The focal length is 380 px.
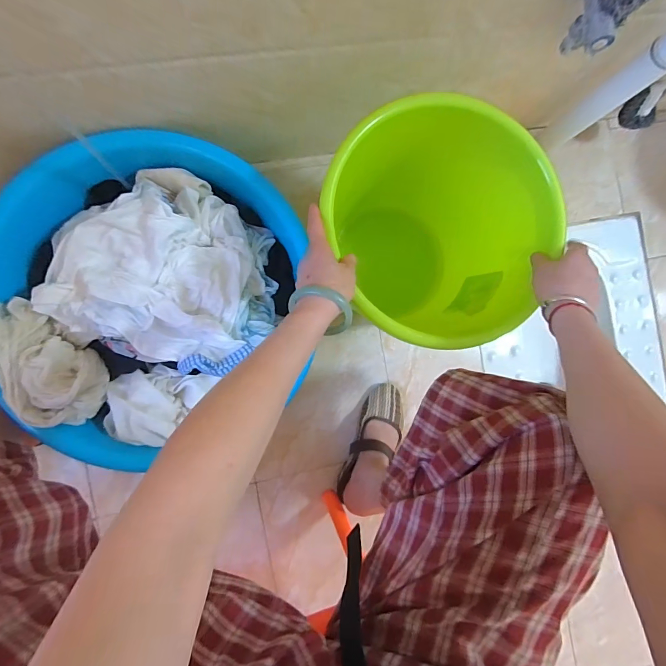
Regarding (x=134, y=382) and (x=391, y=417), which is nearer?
(x=134, y=382)

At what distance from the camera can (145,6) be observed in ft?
1.23

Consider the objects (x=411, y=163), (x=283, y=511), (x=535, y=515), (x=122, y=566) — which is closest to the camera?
(x=122, y=566)

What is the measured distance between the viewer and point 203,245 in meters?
0.59

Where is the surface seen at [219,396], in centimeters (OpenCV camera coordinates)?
(-8.3, 4.6, 27.8)

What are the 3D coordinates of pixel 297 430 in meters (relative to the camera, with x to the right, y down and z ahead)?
(-0.069, 0.190, 0.737)

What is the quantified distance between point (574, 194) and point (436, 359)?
48.5cm

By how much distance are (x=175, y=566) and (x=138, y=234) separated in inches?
18.46

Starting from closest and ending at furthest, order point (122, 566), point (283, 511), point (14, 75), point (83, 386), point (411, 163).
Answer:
1. point (122, 566)
2. point (14, 75)
3. point (83, 386)
4. point (411, 163)
5. point (283, 511)

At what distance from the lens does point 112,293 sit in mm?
539

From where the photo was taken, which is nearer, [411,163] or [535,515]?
[535,515]

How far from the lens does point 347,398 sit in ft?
2.52

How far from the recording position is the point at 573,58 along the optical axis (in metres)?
0.59

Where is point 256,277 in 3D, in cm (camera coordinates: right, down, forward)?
(-12.4, -9.0, 61.2)

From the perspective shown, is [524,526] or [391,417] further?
[391,417]

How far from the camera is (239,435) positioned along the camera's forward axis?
0.861ft

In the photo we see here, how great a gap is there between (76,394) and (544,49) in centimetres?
83.3

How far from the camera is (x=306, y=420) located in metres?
0.74

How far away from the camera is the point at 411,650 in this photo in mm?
384

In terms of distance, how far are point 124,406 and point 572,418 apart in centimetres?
57.8

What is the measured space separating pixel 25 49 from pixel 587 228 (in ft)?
3.27

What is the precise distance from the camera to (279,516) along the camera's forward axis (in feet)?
2.42

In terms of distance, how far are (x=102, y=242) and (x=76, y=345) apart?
0.17m
